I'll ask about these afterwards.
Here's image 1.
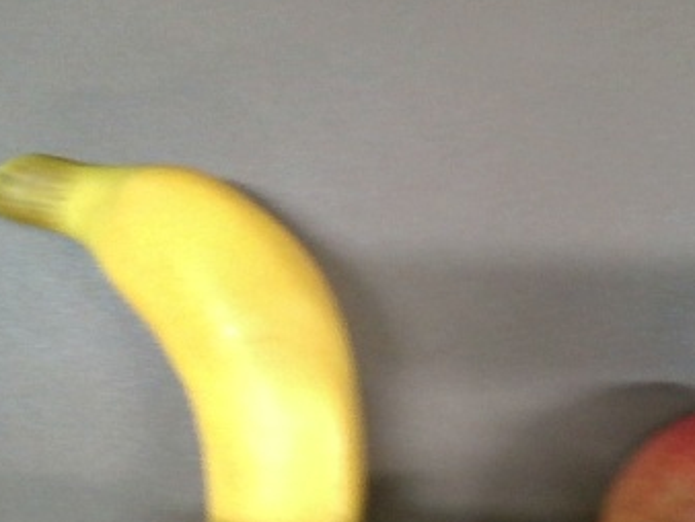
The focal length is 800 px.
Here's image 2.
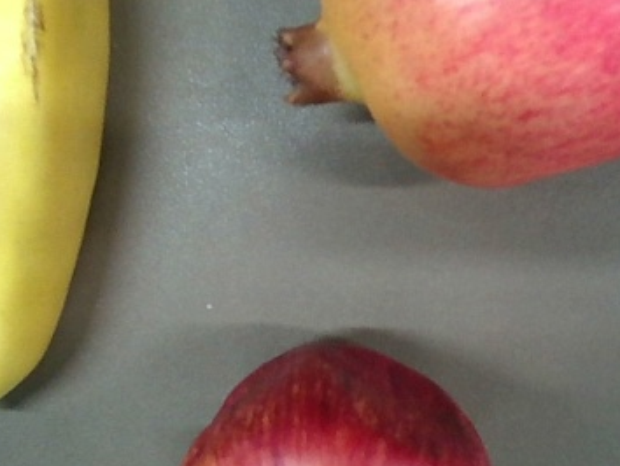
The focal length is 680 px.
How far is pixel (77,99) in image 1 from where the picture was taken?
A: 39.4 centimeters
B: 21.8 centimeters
B

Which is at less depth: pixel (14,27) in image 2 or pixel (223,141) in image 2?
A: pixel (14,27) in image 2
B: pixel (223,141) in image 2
A

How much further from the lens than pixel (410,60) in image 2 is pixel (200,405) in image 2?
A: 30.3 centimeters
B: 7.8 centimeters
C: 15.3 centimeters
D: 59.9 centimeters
B

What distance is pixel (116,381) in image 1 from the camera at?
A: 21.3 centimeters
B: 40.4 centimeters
A

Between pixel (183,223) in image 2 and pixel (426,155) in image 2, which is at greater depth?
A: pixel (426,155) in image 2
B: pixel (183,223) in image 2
B

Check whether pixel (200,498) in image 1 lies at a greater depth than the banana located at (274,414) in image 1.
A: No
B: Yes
B

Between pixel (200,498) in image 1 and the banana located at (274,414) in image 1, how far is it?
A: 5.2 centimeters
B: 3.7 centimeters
A

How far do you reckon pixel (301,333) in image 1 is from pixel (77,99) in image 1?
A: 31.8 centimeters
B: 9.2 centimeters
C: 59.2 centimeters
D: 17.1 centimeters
B

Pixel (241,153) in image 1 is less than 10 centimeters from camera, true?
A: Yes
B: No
B

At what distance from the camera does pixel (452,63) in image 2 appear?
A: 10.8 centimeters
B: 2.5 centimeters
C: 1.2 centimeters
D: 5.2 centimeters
A

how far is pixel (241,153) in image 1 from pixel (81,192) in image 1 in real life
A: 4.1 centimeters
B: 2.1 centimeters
A

